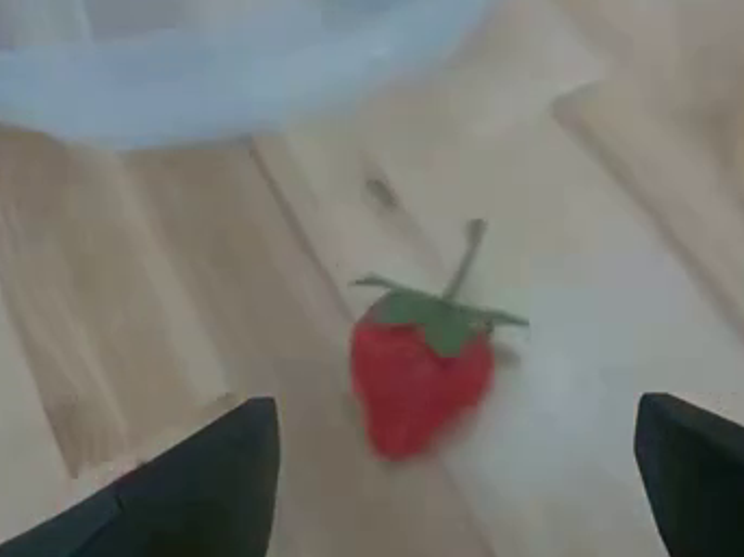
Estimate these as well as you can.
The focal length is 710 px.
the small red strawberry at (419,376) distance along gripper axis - 4.7 cm
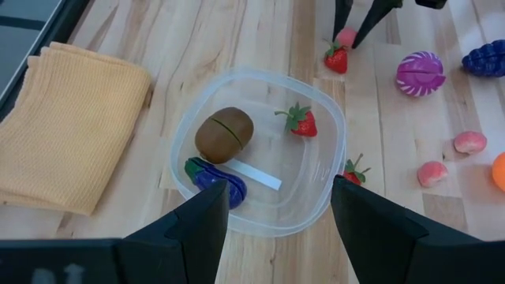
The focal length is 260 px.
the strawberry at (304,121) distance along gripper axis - 18.6 cm
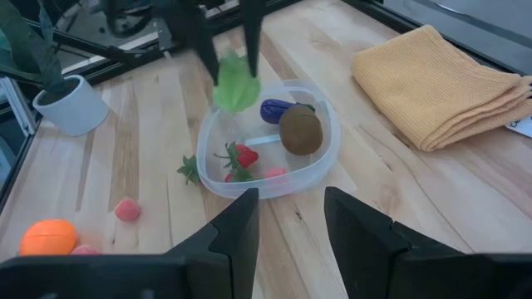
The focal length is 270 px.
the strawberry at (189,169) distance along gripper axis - 22.4 cm
